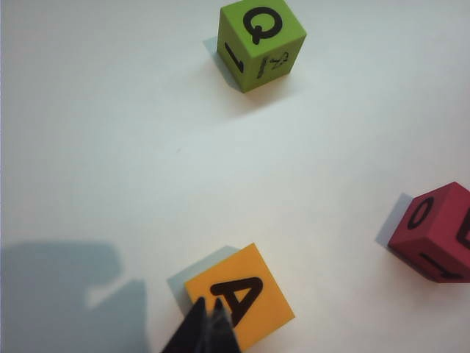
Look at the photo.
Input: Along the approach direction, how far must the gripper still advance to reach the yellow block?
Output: 0.082 meters
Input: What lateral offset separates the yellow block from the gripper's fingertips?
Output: Right 0.008 meters
